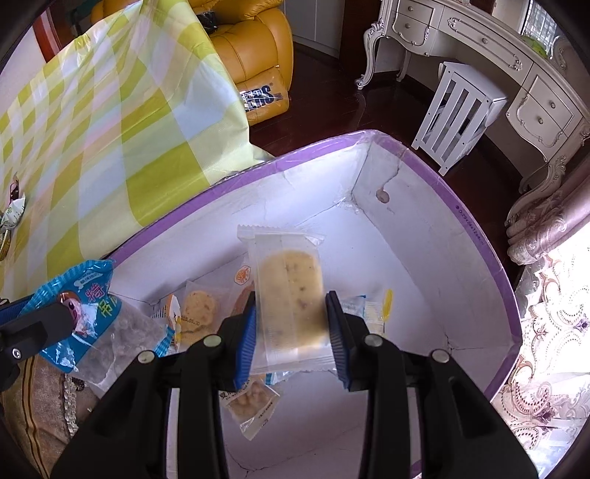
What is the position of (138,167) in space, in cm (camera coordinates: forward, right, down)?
(13.7, -11.9, -5.7)

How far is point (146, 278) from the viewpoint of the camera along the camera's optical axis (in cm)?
18.4

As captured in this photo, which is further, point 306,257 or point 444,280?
point 444,280

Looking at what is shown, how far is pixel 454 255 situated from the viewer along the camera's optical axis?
0.173 meters

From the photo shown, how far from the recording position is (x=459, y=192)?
0.866 m

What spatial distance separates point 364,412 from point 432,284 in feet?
0.515

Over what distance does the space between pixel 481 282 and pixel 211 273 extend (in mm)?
279

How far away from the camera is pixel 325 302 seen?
111mm

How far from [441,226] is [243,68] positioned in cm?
90.7

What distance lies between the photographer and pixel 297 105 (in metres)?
1.085

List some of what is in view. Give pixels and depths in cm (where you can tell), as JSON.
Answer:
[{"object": "yellow leather armchair", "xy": [254, 48]}, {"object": "box", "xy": [423, 236], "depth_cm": 20.3}, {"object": "loose round biscuit packs", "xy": [198, 305], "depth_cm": 21.9}, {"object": "clear-wrapped pale cake bar", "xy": [291, 294]}]

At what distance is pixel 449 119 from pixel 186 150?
1.029m

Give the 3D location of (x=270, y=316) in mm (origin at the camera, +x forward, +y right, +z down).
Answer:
(109, -12, 37)

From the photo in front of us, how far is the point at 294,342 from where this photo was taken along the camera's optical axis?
4.09 inches

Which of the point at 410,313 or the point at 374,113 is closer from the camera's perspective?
the point at 410,313

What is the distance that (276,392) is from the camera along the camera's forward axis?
0.620ft

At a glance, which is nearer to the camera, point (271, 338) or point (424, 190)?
point (271, 338)

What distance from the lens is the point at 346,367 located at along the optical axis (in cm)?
7.0
